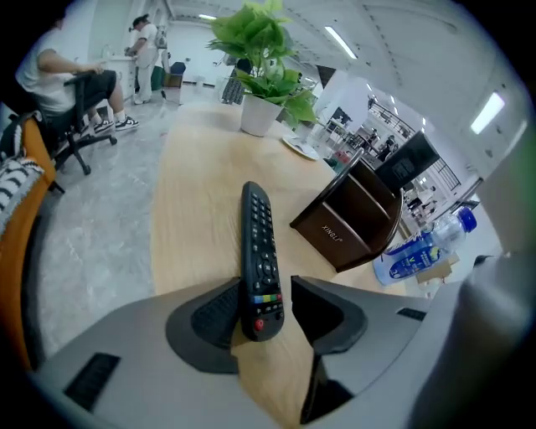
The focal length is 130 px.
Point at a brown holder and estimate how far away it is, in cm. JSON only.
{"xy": [354, 201], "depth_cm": 14.9}
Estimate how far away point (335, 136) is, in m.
3.233
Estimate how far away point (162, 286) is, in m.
0.081
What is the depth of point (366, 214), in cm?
14.5
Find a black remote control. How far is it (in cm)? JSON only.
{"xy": [261, 300], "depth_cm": 8.3}
